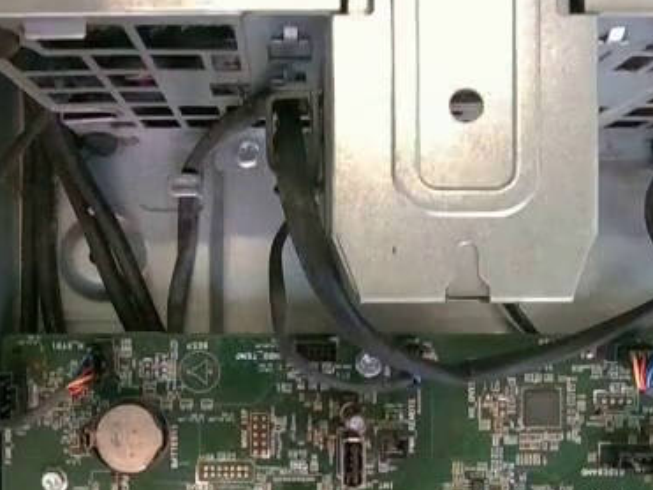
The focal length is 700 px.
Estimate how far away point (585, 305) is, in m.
0.22
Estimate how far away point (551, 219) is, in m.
0.13
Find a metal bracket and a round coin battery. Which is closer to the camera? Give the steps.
Metal bracket: pixel (467, 111), depth ≈ 12.7 cm
Round coin battery: pixel (129, 436), depth ≈ 20.3 cm
Compare the depths: 12.7 < 20.3
Closer to the camera: metal bracket
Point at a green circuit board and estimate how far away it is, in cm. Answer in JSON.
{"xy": [509, 443], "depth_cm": 20.8}
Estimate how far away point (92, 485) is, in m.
0.21
